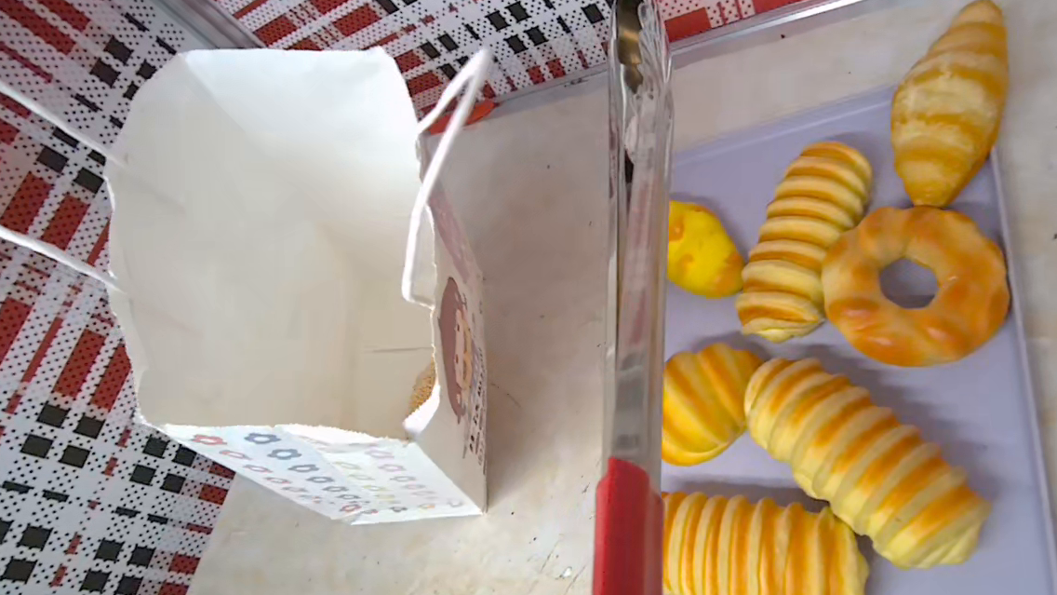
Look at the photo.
Which side of the croissant is the inner side, facing the rounded striped bun, in the image, right or left?
A) right
B) left
=> B
To slide the rounded striped bun away from the croissant, which way should I push it, left or right, from the camera's view?
A) left
B) right
=> A
Sorting by position in the frame with the lowest in the image listed first, which of the ridged loaf or the croissant comes first?
A) the ridged loaf
B) the croissant
=> A
